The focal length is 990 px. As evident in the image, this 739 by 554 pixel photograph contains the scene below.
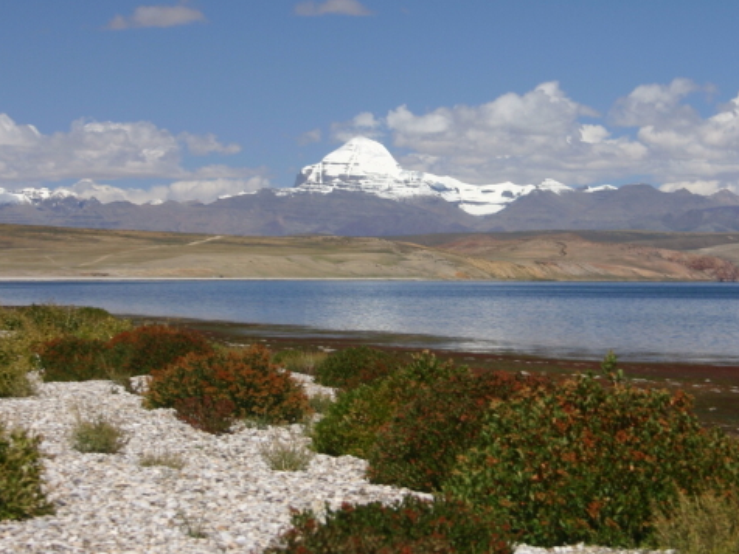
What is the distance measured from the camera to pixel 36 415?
1788 cm

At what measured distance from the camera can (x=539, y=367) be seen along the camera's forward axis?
3837cm

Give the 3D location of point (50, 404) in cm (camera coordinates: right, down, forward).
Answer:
(-605, 241, 1943)

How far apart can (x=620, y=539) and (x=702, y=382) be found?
2654 centimetres

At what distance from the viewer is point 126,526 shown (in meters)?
10.6

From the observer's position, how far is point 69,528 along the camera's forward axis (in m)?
10.5

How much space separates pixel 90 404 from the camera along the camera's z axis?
19515 millimetres

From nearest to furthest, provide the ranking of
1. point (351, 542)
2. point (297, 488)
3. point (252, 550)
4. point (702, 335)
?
point (351, 542) → point (252, 550) → point (297, 488) → point (702, 335)

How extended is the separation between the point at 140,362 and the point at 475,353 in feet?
78.2

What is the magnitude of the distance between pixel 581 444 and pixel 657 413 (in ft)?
3.27

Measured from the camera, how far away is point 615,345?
2106 inches

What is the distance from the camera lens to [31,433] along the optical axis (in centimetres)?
1593

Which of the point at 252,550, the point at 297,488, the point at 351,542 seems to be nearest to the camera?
the point at 351,542

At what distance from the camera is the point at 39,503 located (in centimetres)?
1112

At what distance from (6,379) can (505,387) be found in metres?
11.7

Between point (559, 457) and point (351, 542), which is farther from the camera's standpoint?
point (559, 457)

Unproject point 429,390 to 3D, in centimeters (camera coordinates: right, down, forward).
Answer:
(85, 158, 1392)

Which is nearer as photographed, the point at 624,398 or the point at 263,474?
the point at 624,398

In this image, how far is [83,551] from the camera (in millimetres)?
9665

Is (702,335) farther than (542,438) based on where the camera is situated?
Yes

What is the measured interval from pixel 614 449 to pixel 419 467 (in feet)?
10.3

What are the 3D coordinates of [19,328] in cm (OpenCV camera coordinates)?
(-1160, 168, 3383)

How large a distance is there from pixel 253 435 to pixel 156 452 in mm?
2340
